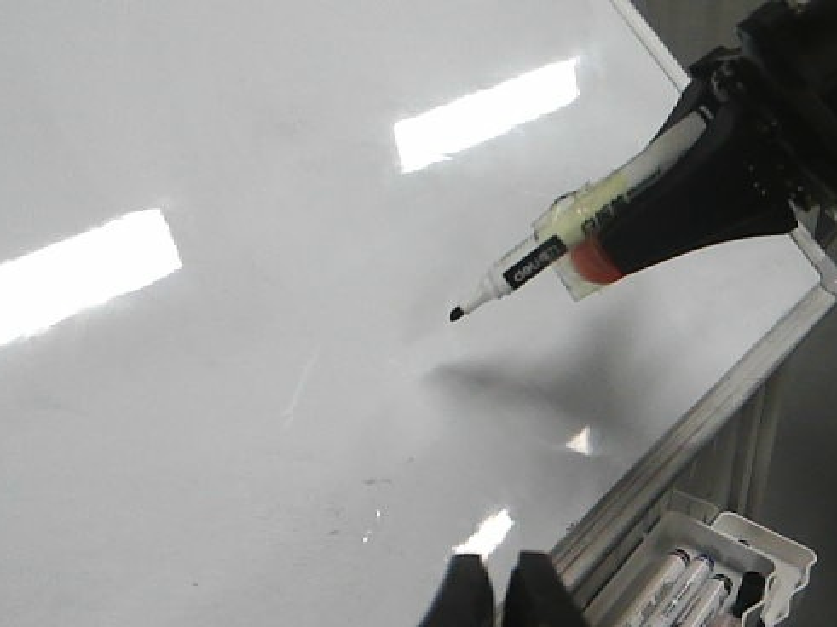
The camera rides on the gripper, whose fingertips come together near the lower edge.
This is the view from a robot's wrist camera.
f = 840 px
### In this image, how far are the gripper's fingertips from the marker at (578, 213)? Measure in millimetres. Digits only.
244

